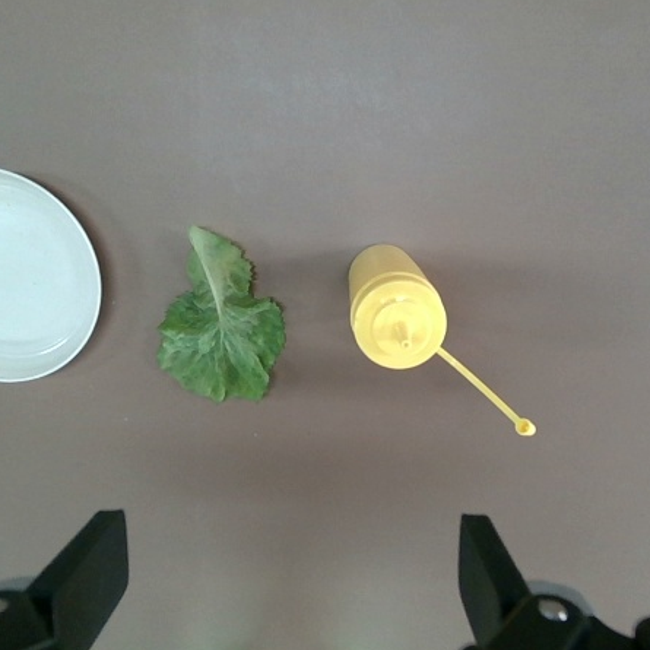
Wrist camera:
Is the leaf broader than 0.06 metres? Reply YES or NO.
YES

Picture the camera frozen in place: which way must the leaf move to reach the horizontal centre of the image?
right

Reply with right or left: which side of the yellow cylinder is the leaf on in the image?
left

